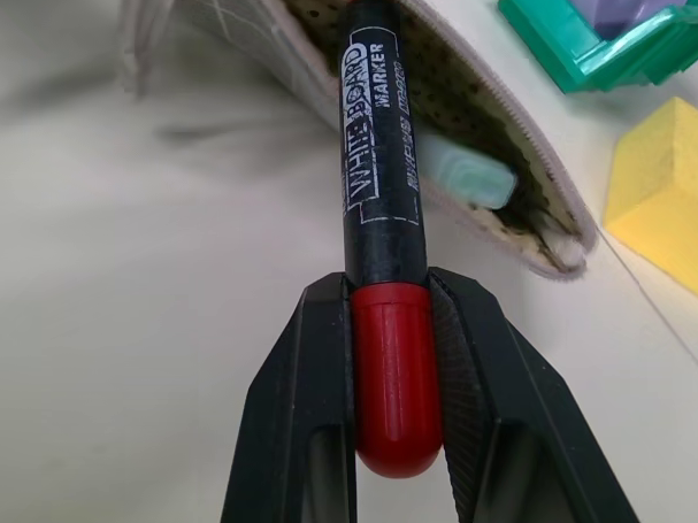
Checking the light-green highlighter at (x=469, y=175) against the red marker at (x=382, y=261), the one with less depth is the red marker.
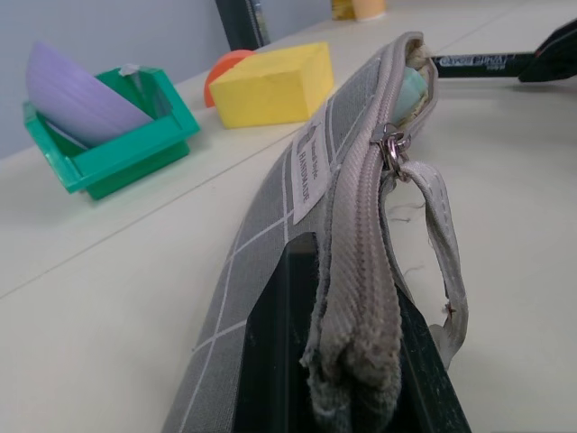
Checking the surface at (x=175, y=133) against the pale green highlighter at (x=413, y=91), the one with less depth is the pale green highlighter at (x=413, y=91).
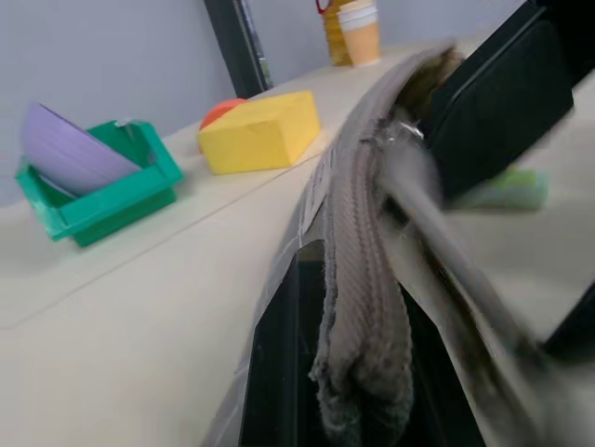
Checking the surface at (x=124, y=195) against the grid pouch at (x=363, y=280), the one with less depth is the grid pouch at (x=363, y=280).
